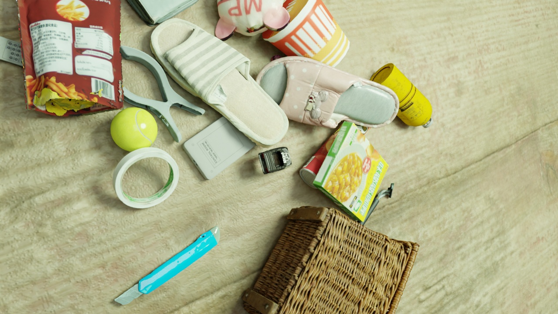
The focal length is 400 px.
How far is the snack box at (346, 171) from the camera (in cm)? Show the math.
Opposite edges: (344, 122), (363, 221)
Actual size parallel to the image plane ~ 19.1 cm
Apparent size = sqrt((363 - 344)**2 + (221 - 122)**2) = 101 px
Depth = focal length * actual size / apparent size = 400 * 19.1 / 101 = 75.6 cm
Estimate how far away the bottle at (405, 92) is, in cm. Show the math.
Opposite edges: (376, 70), (429, 126)
Actual size parallel to the image plane ~ 16.5 cm
Apparent size = sqrt((429 - 376)**2 + (126 - 70)**2) = 77 px
Depth = focal length * actual size / apparent size = 400 * 16.5 / 77 = 85.7 cm
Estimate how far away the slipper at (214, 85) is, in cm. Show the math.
Opposite edges: (155, 28), (288, 129)
Actual size parallel to the image plane ~ 27.7 cm
Apparent size = sqrt((288 - 155)**2 + (129 - 28)**2) = 167 px
Depth = focal length * actual size / apparent size = 400 * 27.7 / 167 = 66.3 cm
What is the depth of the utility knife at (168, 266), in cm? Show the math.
Opposite edges: (120, 304), (219, 231)
Actual size parallel to the image plane ~ 19.0 cm
Apparent size = sqrt((219 - 120)**2 + (304 - 231)**2) = 123 px
Depth = focal length * actual size / apparent size = 400 * 19.0 / 123 = 61.8 cm
